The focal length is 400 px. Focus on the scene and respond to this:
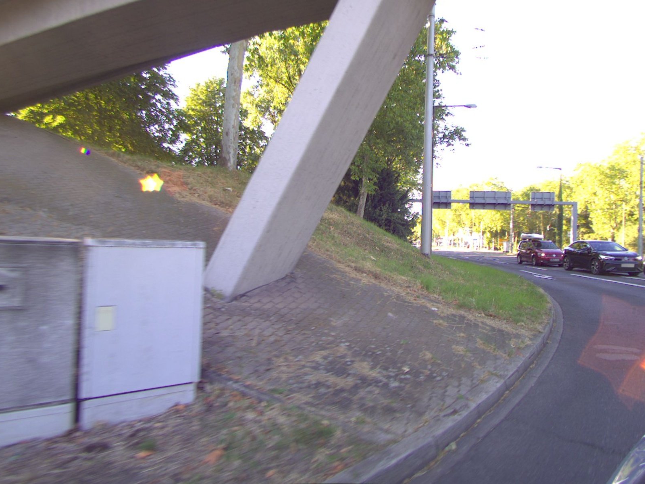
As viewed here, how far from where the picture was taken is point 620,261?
17.3 m

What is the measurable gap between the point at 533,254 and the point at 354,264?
21530 mm

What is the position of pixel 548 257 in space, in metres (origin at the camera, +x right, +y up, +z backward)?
(13.57, -0.91, -23.64)

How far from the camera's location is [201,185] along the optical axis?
9.10 metres

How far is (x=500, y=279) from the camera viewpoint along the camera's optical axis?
39.9ft

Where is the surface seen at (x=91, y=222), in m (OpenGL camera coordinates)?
(-3.42, 0.28, -6.05)

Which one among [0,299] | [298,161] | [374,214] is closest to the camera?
[0,299]

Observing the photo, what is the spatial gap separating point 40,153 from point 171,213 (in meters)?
3.38

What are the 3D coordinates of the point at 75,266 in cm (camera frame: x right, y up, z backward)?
(-173, -17, -286)

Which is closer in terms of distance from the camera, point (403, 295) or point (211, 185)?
point (403, 295)

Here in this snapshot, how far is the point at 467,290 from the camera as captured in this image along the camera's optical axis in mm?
7752

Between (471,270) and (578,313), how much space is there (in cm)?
637

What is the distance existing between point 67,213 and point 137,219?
95 cm

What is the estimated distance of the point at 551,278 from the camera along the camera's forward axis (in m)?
14.9

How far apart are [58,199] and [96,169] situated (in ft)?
6.76

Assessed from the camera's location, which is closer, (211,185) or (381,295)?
(381,295)

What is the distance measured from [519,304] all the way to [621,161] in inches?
3125

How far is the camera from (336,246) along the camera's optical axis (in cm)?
837

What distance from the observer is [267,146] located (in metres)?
4.81

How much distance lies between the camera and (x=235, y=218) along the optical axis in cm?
502

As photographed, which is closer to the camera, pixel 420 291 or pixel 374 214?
pixel 420 291

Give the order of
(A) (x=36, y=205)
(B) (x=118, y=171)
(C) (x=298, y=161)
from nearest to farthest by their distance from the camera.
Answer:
(C) (x=298, y=161) → (A) (x=36, y=205) → (B) (x=118, y=171)

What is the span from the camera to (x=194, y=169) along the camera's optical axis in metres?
10.5
